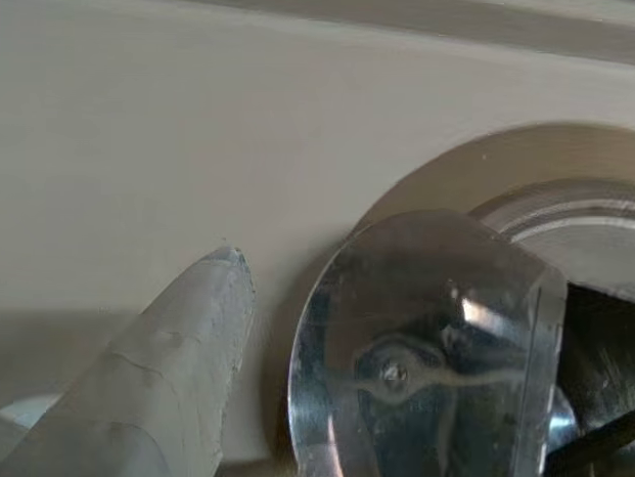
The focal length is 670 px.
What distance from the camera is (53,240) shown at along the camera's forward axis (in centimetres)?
23.8

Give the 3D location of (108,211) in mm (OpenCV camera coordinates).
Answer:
(-69, -8, 242)

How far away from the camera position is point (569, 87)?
0.30 metres

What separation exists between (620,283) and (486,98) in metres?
0.10

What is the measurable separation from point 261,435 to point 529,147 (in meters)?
0.16

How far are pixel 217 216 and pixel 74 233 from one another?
4.6 cm

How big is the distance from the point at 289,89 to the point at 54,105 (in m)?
0.08

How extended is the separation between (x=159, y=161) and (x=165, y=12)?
66 millimetres

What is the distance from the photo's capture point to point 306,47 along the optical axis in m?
0.28

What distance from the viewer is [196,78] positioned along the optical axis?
26.7 cm

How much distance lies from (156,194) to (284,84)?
0.222ft

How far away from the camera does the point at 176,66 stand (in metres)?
0.27

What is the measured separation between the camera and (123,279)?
0.772ft

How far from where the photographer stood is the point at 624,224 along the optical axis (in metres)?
0.27

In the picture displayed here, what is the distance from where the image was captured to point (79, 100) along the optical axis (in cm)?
25.7

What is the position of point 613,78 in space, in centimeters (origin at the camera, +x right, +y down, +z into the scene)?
(14.2, -7.8, 30.7)

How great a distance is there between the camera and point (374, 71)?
28.3 cm

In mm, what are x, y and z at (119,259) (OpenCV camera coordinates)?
(-65, 8, 237)
